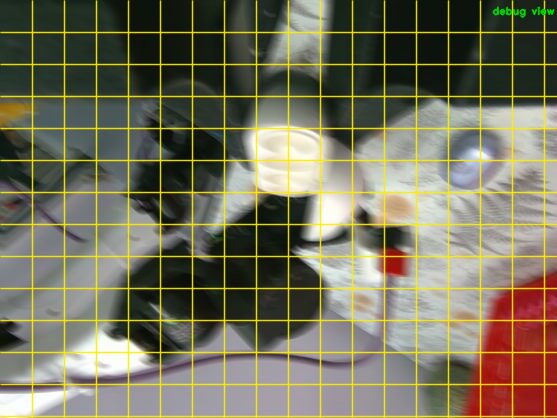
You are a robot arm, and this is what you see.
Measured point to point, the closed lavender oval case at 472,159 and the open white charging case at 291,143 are 0.305 meters apart.
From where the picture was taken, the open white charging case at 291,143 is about 0.095 meters away.
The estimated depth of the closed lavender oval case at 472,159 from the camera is 0.337 meters.
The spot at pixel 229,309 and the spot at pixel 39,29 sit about 0.228 meters from each other.
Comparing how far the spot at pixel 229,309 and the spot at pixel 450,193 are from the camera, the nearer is the spot at pixel 229,309.
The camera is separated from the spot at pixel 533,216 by 0.382 meters.
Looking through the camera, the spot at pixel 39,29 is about 0.029 meters away.
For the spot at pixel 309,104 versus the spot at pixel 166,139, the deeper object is the spot at pixel 166,139.
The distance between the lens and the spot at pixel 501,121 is 0.325 meters.
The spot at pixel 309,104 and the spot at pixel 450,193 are 0.374 meters apart.
